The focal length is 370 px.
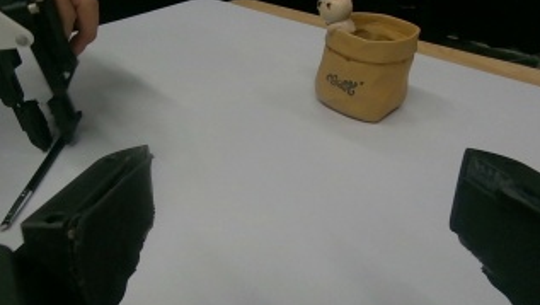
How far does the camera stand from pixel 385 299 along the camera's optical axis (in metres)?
0.199

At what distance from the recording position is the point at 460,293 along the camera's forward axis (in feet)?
0.658

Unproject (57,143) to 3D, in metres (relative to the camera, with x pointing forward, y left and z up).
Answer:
(0.316, 0.184, 0.007)

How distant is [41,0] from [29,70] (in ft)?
0.766

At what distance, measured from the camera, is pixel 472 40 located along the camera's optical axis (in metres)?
2.030

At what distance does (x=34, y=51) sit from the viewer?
0.891ft

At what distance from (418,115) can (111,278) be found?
1.072ft

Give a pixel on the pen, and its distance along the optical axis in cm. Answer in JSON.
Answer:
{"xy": [33, 184], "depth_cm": 27.4}

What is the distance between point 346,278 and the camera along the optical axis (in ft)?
0.689

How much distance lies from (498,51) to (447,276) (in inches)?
83.14

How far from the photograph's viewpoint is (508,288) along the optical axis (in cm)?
7.7

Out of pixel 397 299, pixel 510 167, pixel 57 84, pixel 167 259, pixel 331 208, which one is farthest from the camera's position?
pixel 57 84

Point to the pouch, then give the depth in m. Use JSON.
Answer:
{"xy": [365, 65], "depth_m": 0.305}

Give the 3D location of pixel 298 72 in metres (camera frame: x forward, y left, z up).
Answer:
(0.426, -0.033, 0.092)

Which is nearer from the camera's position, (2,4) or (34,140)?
(2,4)

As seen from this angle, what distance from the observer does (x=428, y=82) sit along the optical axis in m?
0.397

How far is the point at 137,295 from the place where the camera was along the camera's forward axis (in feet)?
0.672

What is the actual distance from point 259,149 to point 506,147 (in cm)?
20.2
